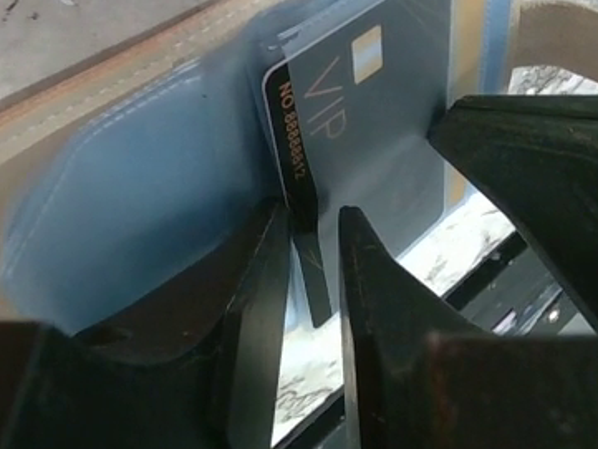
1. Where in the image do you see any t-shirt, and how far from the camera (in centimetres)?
I'd need a view that shows the t-shirt, and this one doesn't.
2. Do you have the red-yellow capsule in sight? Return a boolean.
false
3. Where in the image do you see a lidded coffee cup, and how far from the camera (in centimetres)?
The camera can't see the lidded coffee cup from here.
